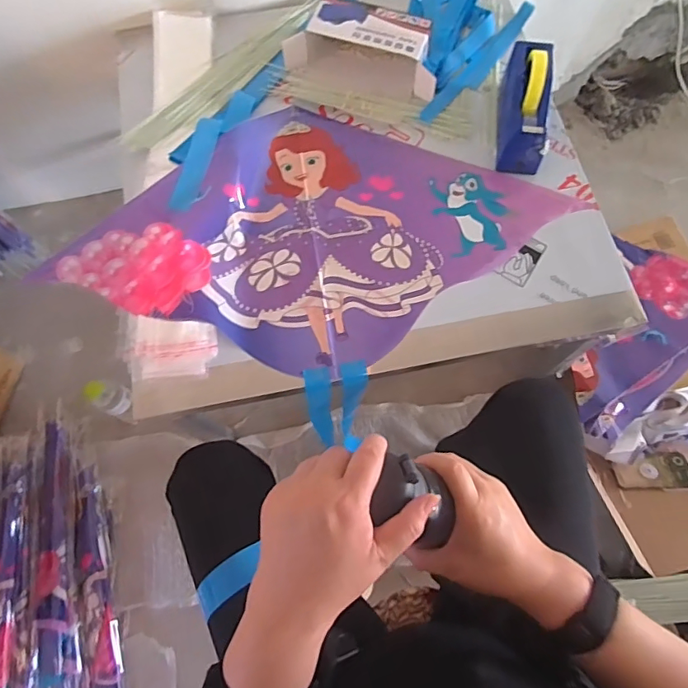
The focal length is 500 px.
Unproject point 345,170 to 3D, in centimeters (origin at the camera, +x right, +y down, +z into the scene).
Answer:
(0.2, -30.0, 85.5)

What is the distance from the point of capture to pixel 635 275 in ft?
3.624

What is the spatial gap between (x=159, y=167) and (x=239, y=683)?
752 millimetres

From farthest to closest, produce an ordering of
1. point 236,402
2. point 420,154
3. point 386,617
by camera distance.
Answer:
1. point 420,154
2. point 236,402
3. point 386,617

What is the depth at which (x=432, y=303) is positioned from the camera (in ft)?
2.524

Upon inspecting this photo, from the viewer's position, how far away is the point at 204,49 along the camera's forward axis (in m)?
0.931

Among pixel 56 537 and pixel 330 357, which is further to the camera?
pixel 56 537

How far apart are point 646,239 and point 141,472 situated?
1266 mm

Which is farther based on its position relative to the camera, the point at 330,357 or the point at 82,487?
the point at 82,487

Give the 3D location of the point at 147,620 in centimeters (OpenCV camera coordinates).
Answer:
(-39.8, 55.9, 102.5)

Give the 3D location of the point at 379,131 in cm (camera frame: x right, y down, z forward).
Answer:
(6.4, -38.2, 89.0)

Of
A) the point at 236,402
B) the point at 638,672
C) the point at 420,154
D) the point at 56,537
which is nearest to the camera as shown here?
the point at 638,672

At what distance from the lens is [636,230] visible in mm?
1165

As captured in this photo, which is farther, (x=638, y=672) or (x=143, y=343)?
(x=143, y=343)

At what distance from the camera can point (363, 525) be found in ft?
1.116

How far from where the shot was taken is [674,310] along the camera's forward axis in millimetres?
1074

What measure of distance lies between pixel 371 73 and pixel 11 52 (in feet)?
2.781

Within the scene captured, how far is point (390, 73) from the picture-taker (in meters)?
0.918

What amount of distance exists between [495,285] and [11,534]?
3.485 ft

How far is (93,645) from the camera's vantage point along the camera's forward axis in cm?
98.9

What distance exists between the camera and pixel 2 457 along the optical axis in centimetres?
107.5

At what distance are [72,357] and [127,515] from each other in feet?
1.362

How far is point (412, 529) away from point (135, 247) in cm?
65.0
